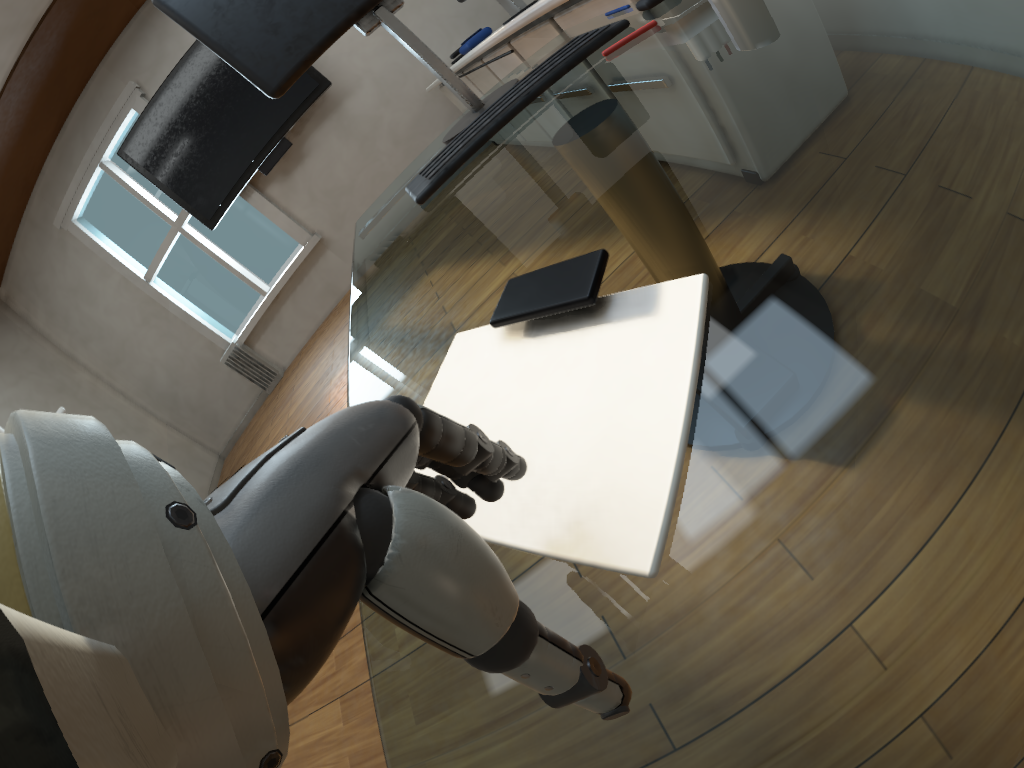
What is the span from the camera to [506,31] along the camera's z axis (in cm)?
147.3

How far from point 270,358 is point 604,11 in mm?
4792

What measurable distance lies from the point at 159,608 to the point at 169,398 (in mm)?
6017

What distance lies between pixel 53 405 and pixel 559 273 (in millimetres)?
5763

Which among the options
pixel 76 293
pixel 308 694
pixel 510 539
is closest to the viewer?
pixel 510 539

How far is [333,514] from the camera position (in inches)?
2.53

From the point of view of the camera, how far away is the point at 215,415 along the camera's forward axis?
15.282 ft

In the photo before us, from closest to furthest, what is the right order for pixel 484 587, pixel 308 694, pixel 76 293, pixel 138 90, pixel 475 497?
pixel 484 587
pixel 475 497
pixel 308 694
pixel 138 90
pixel 76 293

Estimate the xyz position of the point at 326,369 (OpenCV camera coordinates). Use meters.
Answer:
(-1.532, -0.120, 3.424)

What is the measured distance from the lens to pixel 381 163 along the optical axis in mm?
3944

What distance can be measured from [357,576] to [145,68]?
5.384 m

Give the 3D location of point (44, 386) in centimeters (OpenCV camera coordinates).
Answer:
(-526.7, 2.8, 295.3)

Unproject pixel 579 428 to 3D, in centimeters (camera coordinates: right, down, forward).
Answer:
(3.4, 2.3, 22.2)

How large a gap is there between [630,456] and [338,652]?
1.745 m

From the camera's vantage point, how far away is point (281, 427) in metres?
3.537

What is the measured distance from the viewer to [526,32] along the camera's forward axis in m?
1.500

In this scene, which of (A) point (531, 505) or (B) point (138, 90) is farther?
(B) point (138, 90)

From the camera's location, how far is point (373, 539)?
7.0cm

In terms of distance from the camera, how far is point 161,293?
3646 millimetres

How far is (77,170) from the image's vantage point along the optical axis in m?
2.577

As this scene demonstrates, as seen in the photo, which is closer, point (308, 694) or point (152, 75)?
point (308, 694)

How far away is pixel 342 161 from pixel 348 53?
1.139m
